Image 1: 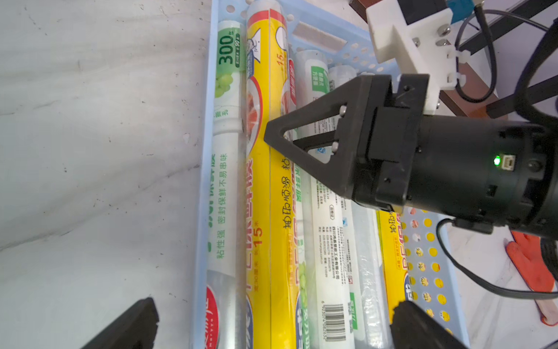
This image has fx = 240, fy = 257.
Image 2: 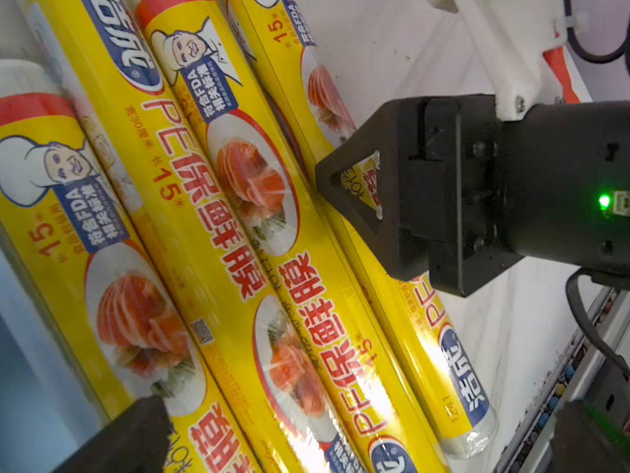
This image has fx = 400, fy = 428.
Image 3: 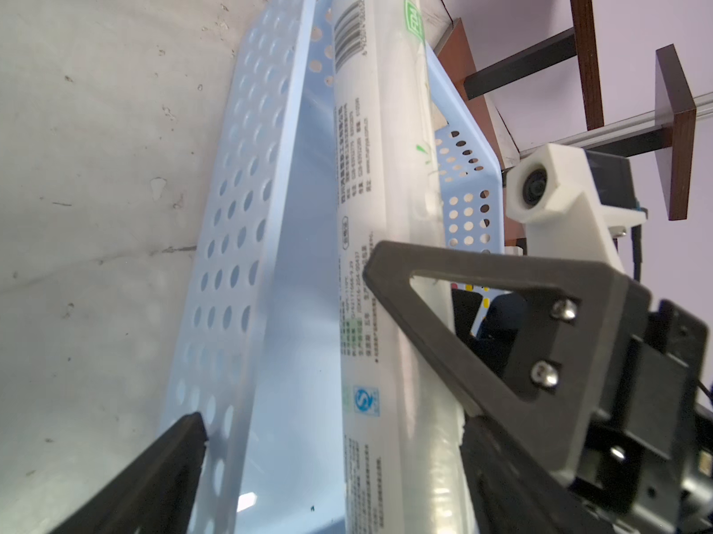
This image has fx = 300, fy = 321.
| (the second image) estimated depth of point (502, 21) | 150 mm |
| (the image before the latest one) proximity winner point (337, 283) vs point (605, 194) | point (605, 194) |
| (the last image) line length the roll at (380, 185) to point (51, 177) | 131 mm |
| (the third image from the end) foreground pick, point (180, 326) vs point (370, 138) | point (370, 138) |
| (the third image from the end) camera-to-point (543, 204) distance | 116 mm |
